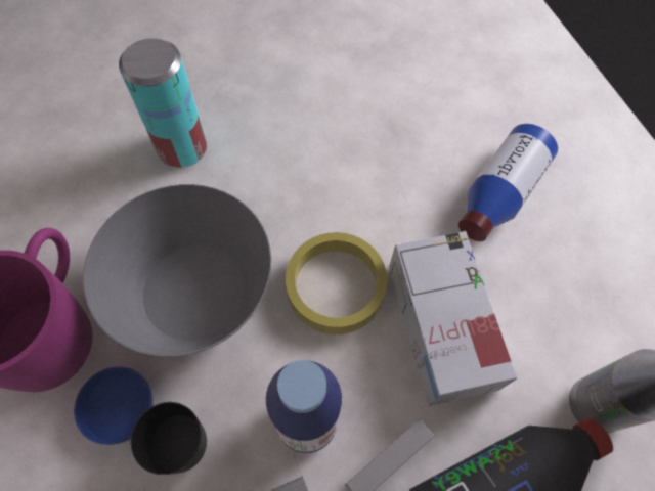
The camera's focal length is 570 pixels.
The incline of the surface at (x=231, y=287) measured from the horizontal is 0°.
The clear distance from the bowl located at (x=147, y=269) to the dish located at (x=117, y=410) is 2.7 cm.
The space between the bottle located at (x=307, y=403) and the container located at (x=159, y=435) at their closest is 5.6 cm.
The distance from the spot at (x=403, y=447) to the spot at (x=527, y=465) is 9.3 cm.
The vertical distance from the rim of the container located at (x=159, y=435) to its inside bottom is 4.2 cm.
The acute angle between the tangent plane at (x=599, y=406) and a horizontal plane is 90°.
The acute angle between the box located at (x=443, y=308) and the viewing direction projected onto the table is 14°.
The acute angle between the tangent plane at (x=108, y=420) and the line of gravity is 90°.
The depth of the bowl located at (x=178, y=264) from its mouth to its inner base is 6.5 cm.
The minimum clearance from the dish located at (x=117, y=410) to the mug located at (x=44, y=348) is 1.8 cm.
